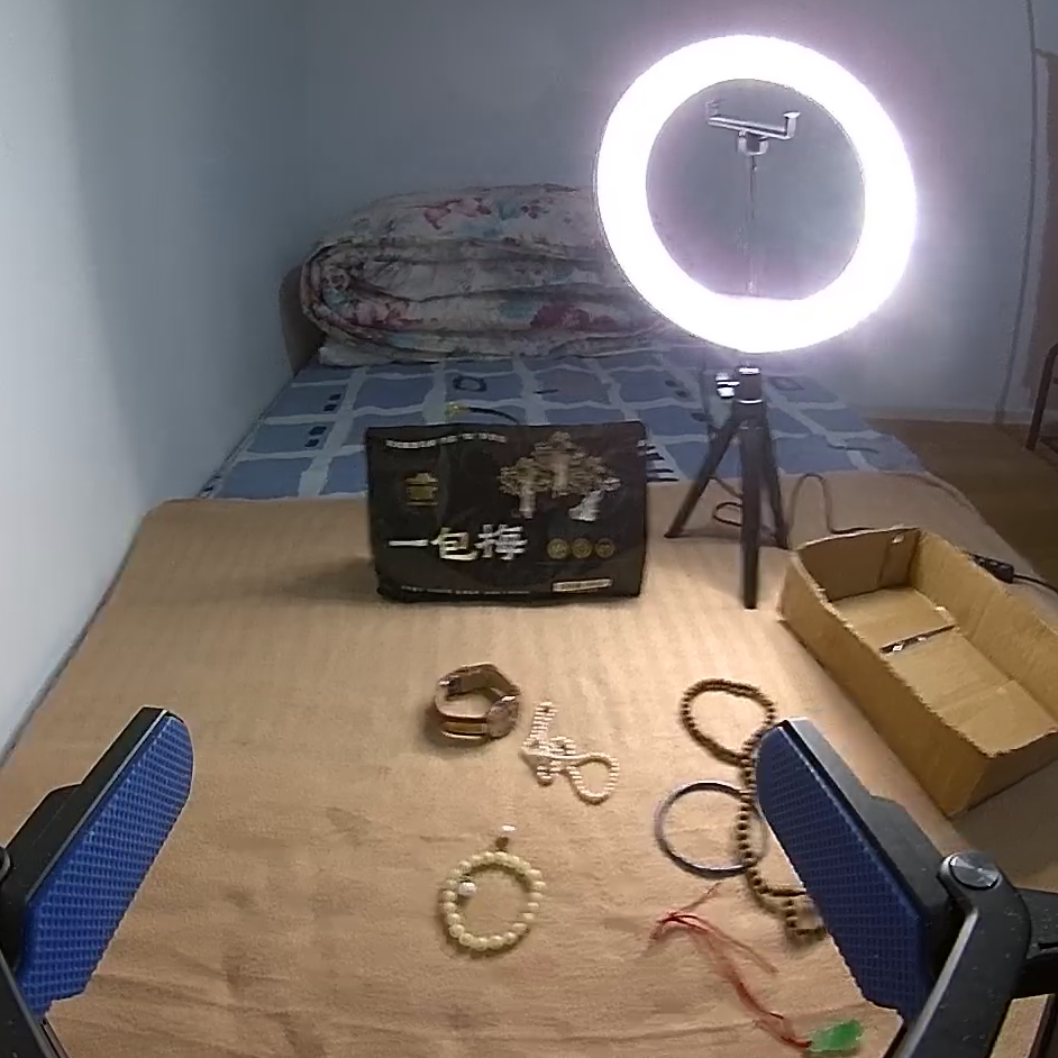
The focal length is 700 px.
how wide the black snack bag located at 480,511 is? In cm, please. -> 14.7
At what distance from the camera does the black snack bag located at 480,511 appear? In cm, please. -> 57.9
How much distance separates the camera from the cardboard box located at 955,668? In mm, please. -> 456
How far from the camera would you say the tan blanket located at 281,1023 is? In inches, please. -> 10.8
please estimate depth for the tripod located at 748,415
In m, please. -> 0.563
